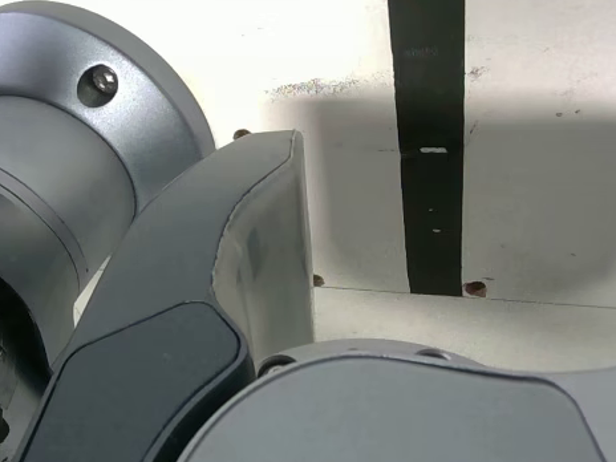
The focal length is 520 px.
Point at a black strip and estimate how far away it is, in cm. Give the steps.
Location: (430, 64)
Opposite edges: (395, 80), (464, 79)
Size in the image = sqrt((464 - 395)^2 + (80 - 79)^2) = 69 px
True size ≈ 1.9 cm
Depth = focal length * true size / size in the image = 520 * 1.9 / 69 = 14.3 cm
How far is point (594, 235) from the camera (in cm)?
17.0
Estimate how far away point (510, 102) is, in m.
0.149
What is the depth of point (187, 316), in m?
0.074
